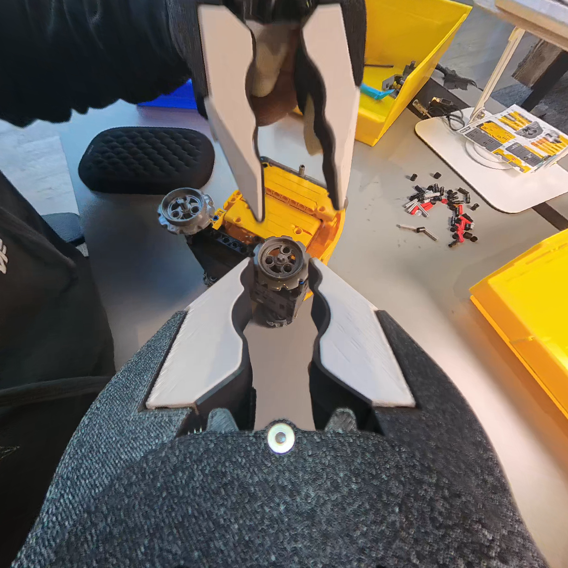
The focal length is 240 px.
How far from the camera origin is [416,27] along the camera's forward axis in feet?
1.47

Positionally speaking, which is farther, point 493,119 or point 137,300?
point 493,119

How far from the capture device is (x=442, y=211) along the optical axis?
0.34 metres

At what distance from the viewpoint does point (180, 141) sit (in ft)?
1.18

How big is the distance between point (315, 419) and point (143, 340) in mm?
194

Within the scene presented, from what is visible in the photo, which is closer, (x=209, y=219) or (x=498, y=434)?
(x=209, y=219)

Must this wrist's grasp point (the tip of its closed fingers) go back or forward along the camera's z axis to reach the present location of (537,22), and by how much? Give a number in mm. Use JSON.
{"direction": "forward", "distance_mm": 112}

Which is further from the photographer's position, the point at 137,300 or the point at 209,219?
the point at 137,300

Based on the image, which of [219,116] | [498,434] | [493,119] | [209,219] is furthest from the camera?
[493,119]

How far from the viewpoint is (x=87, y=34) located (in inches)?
7.93

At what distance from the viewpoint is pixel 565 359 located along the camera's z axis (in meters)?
0.21

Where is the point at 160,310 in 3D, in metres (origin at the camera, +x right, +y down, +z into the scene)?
(-0.140, 0.030, 0.269)

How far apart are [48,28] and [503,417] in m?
0.54

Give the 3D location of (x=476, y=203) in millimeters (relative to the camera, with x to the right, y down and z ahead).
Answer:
(276, -115, 342)

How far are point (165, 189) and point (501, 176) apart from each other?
1.672ft

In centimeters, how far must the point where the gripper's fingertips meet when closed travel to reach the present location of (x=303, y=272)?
1.4

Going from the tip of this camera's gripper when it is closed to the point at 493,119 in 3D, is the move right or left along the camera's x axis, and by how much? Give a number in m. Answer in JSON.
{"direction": "right", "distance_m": 0.382}

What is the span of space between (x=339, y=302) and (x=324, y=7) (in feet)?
0.50

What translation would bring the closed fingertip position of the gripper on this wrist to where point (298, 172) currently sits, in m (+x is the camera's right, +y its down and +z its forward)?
(0.013, -0.085, 0.058)

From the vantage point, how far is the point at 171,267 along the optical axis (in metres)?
0.29

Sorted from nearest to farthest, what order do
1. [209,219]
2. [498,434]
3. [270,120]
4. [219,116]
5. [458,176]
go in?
[219,116], [209,219], [270,120], [498,434], [458,176]

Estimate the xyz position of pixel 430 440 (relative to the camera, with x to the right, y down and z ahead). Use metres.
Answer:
(0.034, 0.036, 0.055)

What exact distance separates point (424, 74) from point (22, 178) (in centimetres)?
179.3

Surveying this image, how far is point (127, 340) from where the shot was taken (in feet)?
0.83

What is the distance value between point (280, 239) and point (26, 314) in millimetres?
208

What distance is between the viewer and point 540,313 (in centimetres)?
27.8

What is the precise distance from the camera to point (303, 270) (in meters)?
0.15
